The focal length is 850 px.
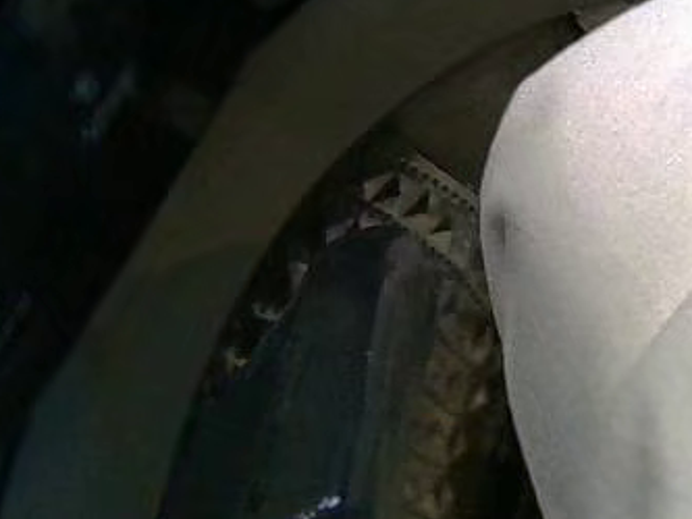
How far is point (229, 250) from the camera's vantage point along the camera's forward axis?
36.2 cm

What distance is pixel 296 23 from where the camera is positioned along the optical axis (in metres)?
0.323

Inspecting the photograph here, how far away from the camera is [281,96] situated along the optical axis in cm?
34.0

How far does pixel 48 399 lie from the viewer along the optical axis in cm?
34.0

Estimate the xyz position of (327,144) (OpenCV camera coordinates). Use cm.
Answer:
(-0.7, -4.9, 35.5)

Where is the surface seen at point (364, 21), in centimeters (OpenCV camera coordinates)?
(0.7, -9.2, 32.1)

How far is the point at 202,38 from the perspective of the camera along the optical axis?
0.303 meters

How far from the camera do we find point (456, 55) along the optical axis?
32.6 centimetres

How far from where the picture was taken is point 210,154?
34.1 centimetres

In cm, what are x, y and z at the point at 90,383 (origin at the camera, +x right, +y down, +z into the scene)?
(-9.6, 4.6, 33.8)

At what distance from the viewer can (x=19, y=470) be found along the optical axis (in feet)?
1.173

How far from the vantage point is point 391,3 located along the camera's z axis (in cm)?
31.4
